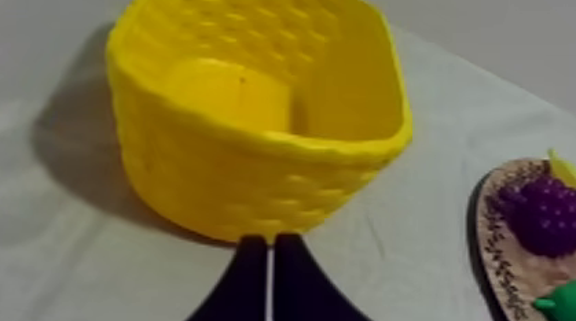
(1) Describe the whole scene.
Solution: A yellow basket that looks empty sits on a whitish surface, casting a shadow to its left. At the right edge, a patterned plate or tray holds a purple bunch that looks like grapes, along with something green and something yellow. Dark gripper fingers reach in from the bottom of the view.
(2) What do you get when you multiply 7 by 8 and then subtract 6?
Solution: 50
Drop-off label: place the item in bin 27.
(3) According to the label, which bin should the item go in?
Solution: Bin 27
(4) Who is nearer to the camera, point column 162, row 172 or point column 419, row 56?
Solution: point column 162, row 172
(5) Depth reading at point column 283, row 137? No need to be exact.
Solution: around 28 centimetres
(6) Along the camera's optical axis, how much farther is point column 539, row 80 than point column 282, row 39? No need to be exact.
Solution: around 20 centimetres
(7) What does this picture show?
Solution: It shows a yellow basket on a pale surface, with part of a speckled plate holding colourful items at the right edge.
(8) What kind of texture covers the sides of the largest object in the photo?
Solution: Its sides have a raised, woven-looking pattern.
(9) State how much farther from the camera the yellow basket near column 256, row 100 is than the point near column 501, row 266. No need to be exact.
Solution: around 7 centimetres
